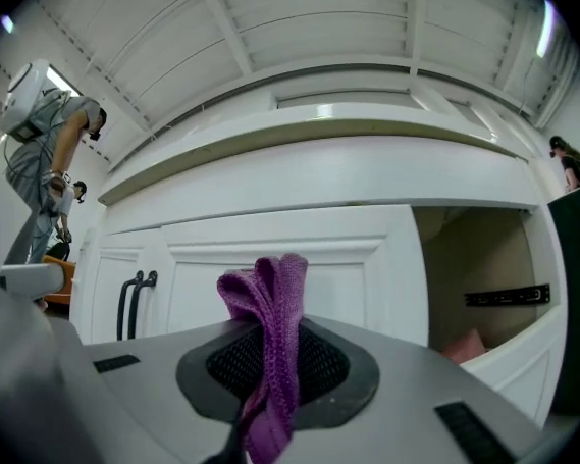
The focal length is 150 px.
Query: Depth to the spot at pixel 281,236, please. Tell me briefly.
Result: The range from the camera to the spot at pixel 281,236 is 13.3 cm.
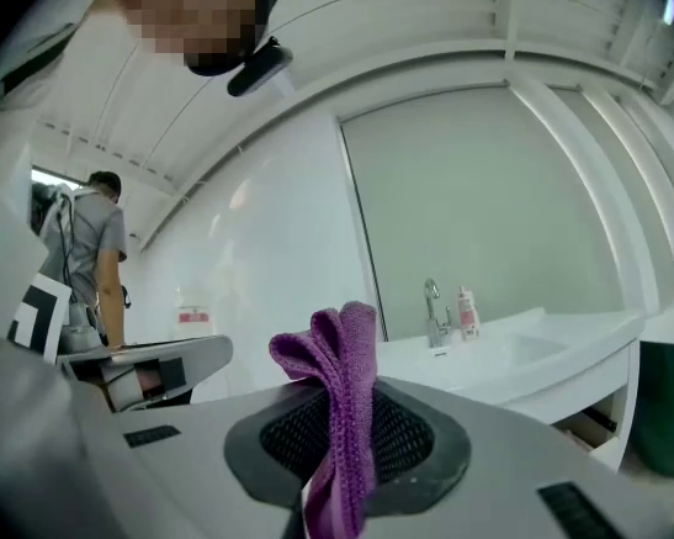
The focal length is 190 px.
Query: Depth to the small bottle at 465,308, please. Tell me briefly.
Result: The range from the camera to the small bottle at 465,308 is 61.7 cm.
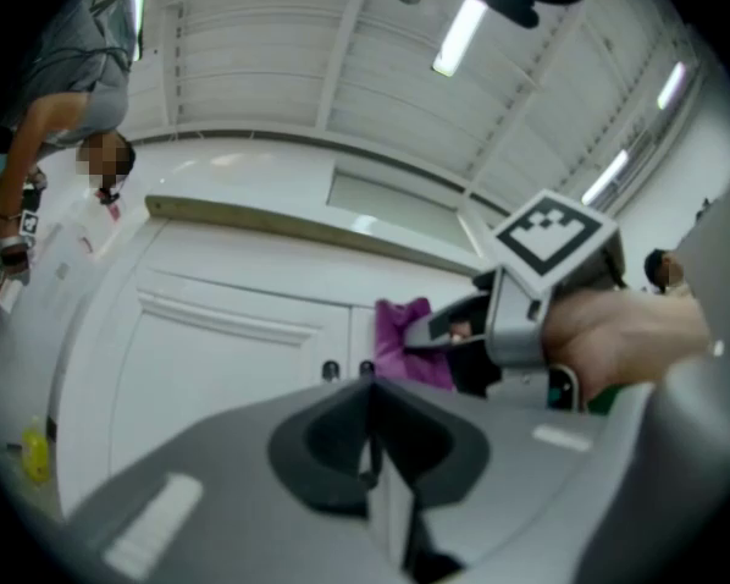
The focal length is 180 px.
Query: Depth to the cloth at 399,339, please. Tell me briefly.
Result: The range from the camera to the cloth at 399,339 is 18.9 cm.
